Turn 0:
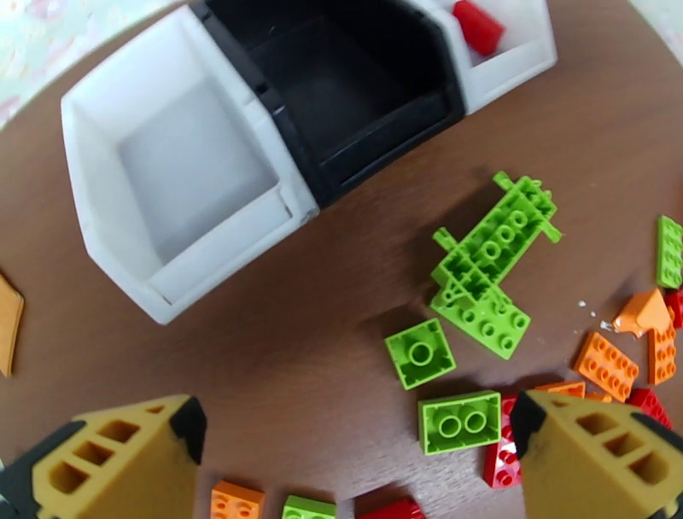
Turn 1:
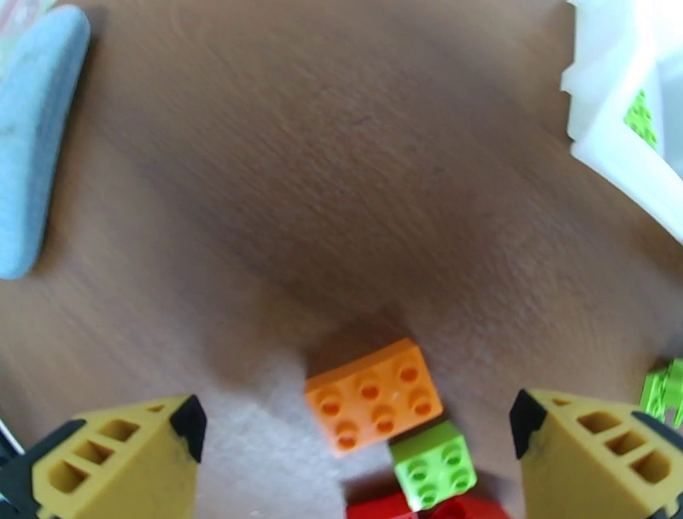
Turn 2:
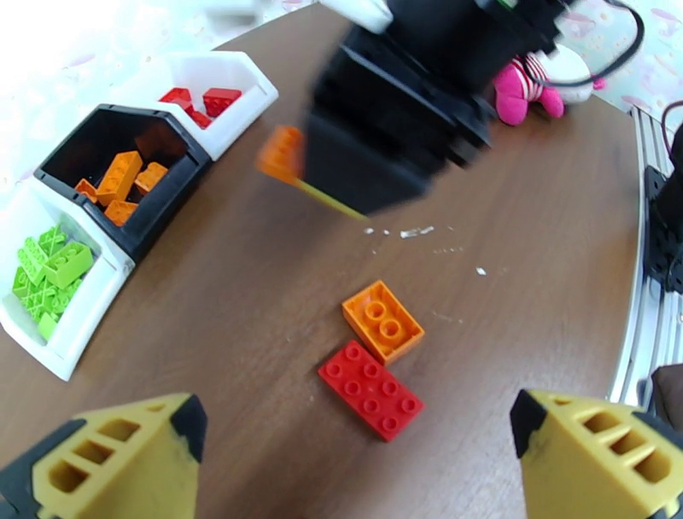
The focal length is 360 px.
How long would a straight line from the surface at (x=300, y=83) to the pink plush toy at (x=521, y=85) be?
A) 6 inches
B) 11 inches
B) 11 inches
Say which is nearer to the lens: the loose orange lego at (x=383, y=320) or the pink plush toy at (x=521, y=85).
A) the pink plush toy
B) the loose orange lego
B) the loose orange lego
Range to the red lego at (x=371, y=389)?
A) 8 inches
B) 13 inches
A) 8 inches
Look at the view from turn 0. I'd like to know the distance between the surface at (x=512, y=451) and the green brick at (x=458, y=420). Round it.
2 inches
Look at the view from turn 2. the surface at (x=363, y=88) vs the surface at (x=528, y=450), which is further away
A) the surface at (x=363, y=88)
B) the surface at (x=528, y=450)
A) the surface at (x=363, y=88)
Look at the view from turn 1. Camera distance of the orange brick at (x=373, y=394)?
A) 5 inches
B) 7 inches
A) 5 inches
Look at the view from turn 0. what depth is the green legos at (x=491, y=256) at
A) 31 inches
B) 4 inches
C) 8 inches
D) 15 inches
C) 8 inches
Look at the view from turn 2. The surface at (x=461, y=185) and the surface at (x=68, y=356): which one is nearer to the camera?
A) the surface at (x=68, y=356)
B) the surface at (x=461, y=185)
A) the surface at (x=68, y=356)
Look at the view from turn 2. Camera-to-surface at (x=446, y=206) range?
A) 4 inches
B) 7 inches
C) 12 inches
C) 12 inches
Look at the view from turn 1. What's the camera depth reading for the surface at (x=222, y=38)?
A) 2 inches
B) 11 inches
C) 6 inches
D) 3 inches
C) 6 inches
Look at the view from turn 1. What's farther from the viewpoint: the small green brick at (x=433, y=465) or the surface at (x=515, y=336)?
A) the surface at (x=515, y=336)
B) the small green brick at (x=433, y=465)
A) the surface at (x=515, y=336)
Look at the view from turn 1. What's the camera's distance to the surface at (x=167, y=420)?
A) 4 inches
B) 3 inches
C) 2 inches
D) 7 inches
B) 3 inches
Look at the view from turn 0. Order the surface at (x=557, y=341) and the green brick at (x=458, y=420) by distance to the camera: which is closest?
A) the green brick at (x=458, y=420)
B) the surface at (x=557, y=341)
A) the green brick at (x=458, y=420)
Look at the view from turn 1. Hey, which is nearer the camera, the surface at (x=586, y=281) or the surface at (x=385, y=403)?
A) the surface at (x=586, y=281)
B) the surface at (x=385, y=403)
B) the surface at (x=385, y=403)
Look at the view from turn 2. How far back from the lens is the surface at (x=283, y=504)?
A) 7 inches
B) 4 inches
A) 7 inches
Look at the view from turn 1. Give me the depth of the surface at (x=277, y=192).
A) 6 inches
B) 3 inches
A) 6 inches
